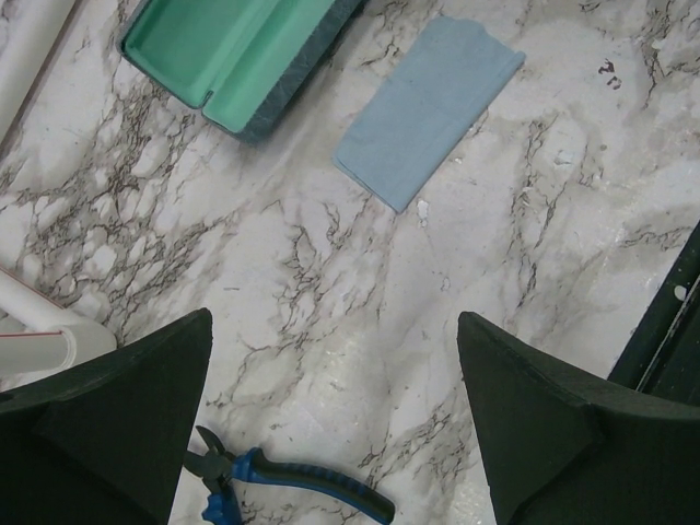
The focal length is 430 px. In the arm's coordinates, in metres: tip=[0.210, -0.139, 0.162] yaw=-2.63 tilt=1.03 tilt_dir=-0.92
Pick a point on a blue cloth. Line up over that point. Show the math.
Blue cloth: at (455, 68)
Spot straight below the gripper: (391, 325)
Error right in the image ≈ 0.049 m
Error up in the image ≈ 0.180 m
Image right, in the arm's axes = (cos(yaw), sin(yaw)) = (cos(-2.63), sin(-2.63)) = (-0.872, -0.490)
Image up, in the arm's axes = (-sin(yaw), cos(yaw)) = (0.490, -0.872)
Move = error right × image right + error up × image up = 0.049 × (-0.872, -0.490) + 0.180 × (0.490, -0.872) = (0.045, -0.181) m
New position = tip + move = (0.210, -0.139) + (0.045, -0.181) = (0.255, -0.320) m
Distance to move = √(0.045² + (-0.181)²) = 0.187 m
Lined up to begin with (within 0.02 m)? 0.187 ≥ 0.02, so no
